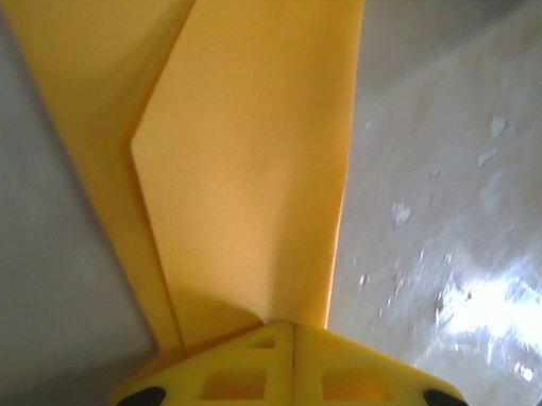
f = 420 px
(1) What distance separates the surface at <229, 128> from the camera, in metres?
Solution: 0.075 m
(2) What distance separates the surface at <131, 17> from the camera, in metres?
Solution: 0.064 m
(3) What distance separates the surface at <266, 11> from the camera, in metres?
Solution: 0.074 m
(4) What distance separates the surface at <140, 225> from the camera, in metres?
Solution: 0.071 m
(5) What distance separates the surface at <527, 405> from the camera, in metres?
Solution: 0.185 m
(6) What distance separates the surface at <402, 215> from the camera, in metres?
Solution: 0.110 m
